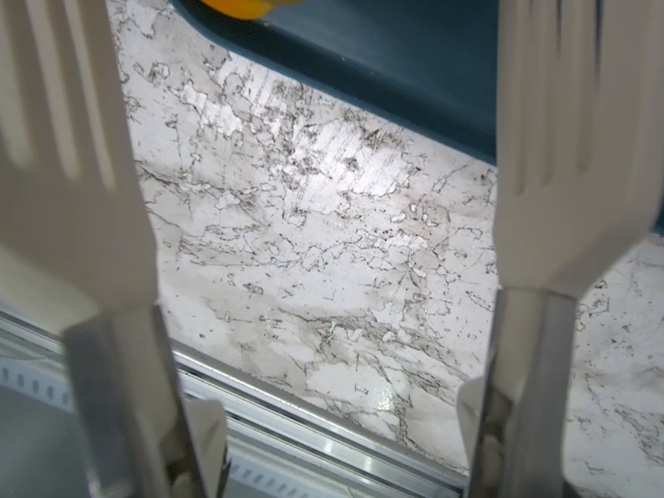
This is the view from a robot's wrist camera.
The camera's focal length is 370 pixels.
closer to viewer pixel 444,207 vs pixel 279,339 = pixel 444,207
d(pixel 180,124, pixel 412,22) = 10.3 cm
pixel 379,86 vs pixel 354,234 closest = pixel 379,86
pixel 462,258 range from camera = 17.4 cm
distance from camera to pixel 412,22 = 11.9 cm
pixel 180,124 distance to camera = 16.2 cm
